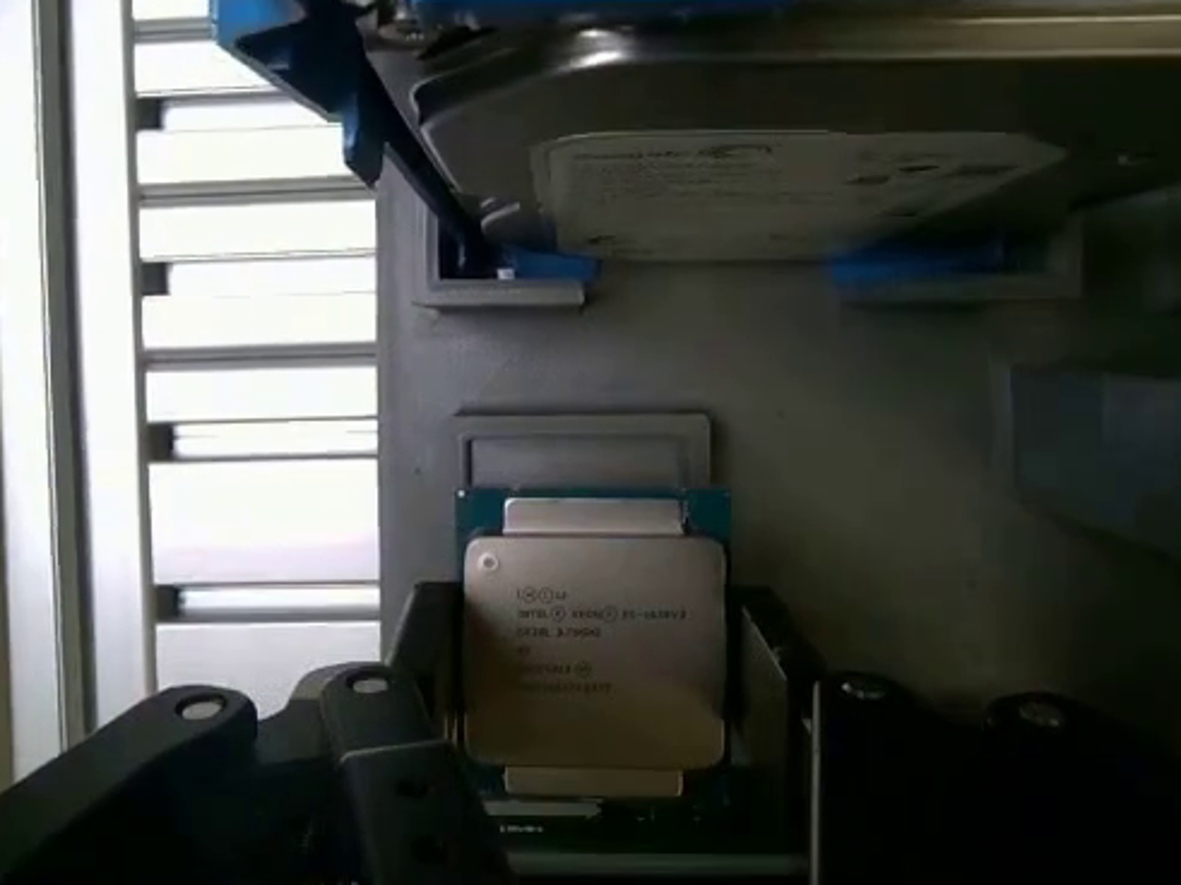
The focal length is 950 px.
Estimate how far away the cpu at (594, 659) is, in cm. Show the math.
Physical span ≈ 4.6 cm
Edges: (594, 494), (594, 794)
Span in the image = 794 - 494 = 300 px
Depth = focal length × physical span / span in the image = 950 × 4.6 / 300 = 14.6 cm
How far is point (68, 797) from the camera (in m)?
0.082
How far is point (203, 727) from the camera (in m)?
0.095
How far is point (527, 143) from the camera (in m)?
0.100
